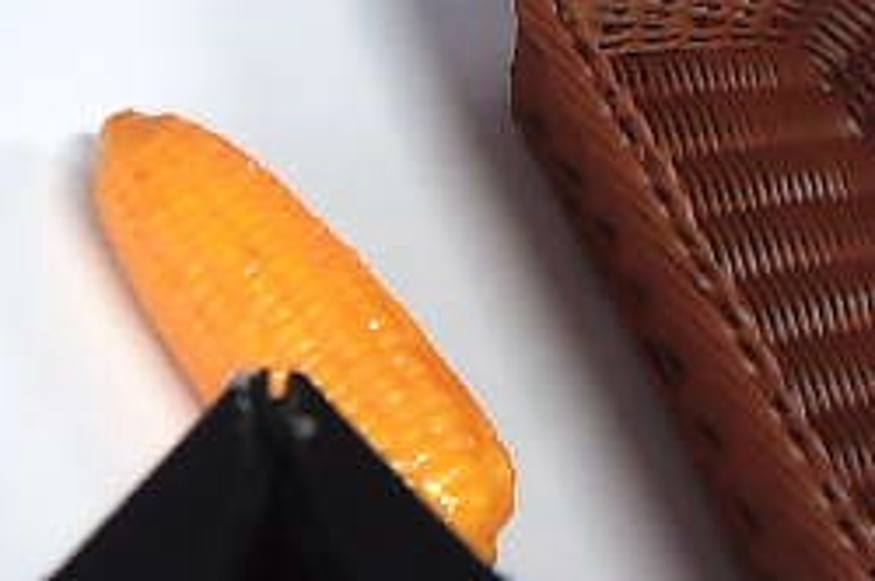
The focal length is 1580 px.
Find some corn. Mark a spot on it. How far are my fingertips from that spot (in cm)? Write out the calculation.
Where the fingertips would meet: pixel (271, 428), depth ≈ 13.3 cm
Corn: pixel (239, 281), depth ≈ 35.7 cm
Ahead = object depth - fingertip depth = 35.7 - 13.3 = 22.4 cm
Right of the fingertips ≈ -0.7 cm
Down from the fingertips ≈ 1.2 cm
Distance = √(ahead² + right² + down²) = √(22.4² + (-0.7)² + 1.2²) = 22.4 cm
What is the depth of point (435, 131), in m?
0.474
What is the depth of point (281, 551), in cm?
11.1
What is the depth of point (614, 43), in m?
0.502
